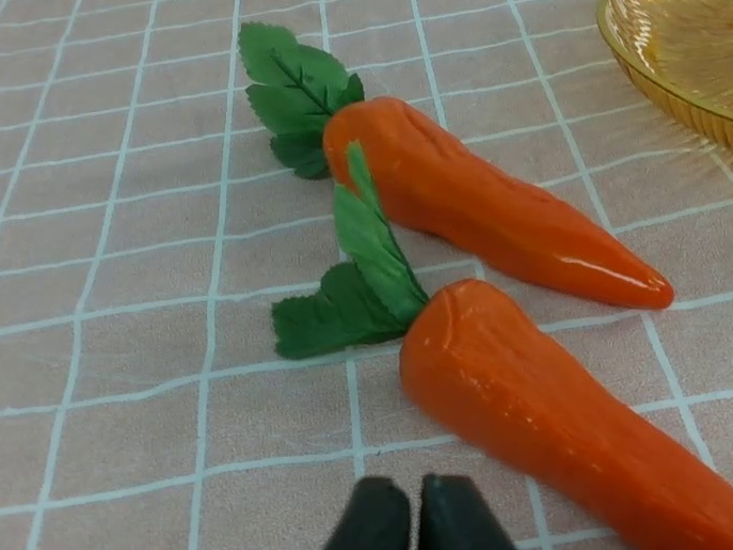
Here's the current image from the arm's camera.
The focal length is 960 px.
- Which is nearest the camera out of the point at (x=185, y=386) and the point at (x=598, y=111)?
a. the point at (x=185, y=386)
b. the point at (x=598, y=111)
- a
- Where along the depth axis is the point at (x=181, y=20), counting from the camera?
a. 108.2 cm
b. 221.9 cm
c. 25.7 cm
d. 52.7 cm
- d
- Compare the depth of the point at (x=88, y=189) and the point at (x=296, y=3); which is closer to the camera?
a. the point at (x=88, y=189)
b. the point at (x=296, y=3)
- a
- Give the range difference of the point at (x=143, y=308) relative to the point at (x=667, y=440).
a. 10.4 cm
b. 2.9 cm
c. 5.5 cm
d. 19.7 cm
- a
